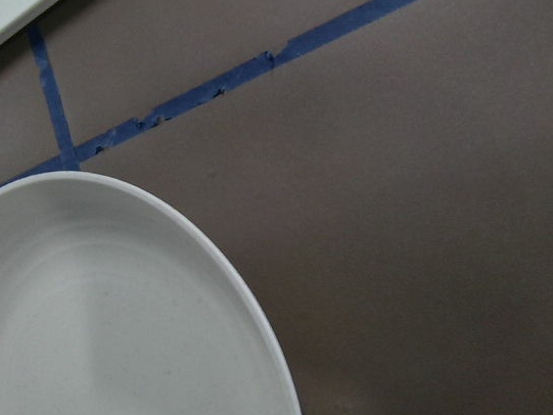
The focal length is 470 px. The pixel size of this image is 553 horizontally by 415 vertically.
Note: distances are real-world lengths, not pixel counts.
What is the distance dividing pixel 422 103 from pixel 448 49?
0.03 metres

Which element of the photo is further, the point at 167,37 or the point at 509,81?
the point at 167,37

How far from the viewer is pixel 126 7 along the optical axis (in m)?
0.26

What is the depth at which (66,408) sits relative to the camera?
0.20 m

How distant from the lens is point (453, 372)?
19.9 cm

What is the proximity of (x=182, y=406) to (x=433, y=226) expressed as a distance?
0.422 ft

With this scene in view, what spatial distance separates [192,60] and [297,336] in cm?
14.9

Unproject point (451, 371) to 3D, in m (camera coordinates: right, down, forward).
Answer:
(0.073, 0.069, 0.200)

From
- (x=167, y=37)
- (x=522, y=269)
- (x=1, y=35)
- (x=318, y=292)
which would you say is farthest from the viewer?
(x=1, y=35)

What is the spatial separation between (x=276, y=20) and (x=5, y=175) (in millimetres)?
183

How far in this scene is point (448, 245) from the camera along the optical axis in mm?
203

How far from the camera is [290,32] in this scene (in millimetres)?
230

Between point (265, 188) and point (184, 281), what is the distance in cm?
6.4

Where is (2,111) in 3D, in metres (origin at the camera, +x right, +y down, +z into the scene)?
(-0.166, -0.058, 0.281)

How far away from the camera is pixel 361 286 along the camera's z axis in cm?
21.3

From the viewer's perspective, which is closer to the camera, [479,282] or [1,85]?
[479,282]

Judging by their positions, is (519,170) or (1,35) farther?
(1,35)

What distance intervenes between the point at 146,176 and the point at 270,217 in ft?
0.24

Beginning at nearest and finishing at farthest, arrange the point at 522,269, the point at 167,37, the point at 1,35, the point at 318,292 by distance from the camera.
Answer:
the point at 522,269 → the point at 318,292 → the point at 167,37 → the point at 1,35

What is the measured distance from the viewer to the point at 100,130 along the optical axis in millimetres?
259

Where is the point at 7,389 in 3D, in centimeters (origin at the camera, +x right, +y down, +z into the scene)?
(-12.5, 8.5, 21.4)

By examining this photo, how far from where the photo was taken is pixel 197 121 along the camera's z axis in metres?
0.24

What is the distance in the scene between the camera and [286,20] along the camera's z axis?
0.760 ft
